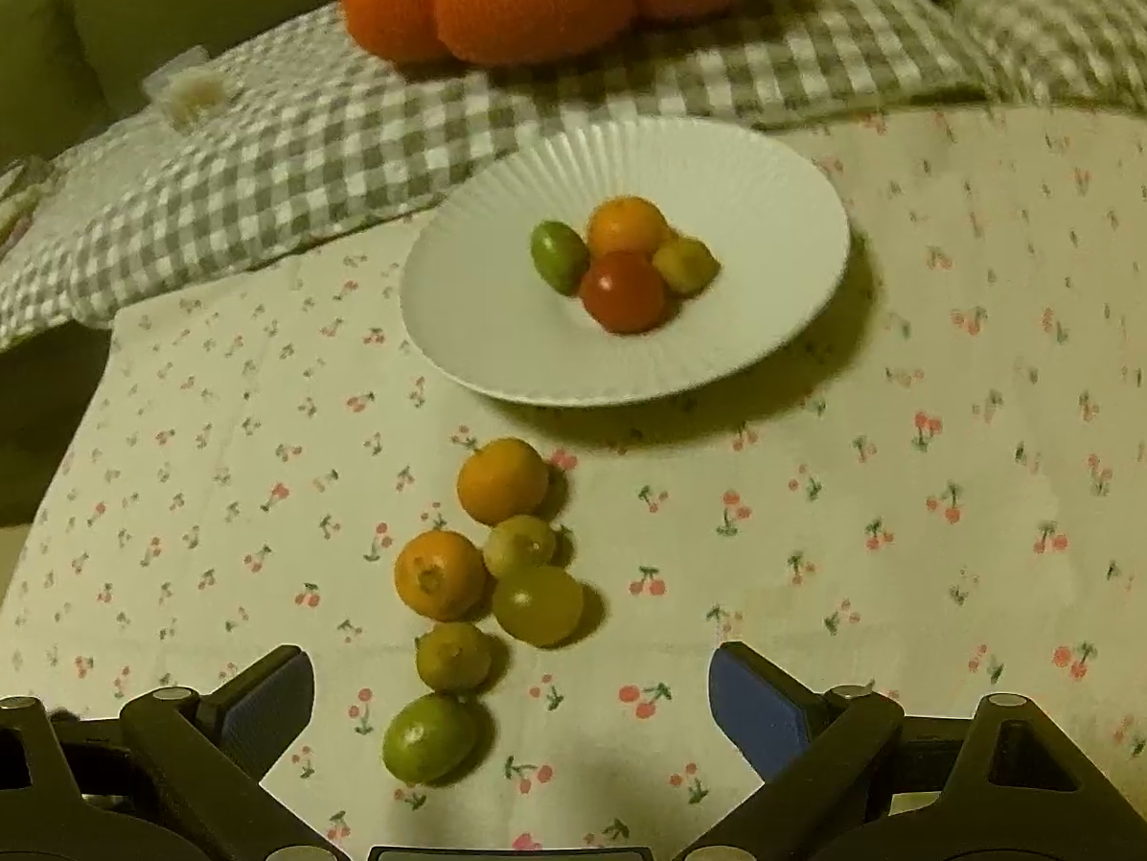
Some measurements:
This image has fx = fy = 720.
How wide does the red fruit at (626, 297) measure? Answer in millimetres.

36 mm

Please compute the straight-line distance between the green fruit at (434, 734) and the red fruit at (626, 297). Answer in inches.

7.9 in

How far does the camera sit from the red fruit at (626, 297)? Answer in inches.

12.1 in

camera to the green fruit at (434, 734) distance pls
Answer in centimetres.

22.8 cm

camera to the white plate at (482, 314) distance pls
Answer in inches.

13.2 in

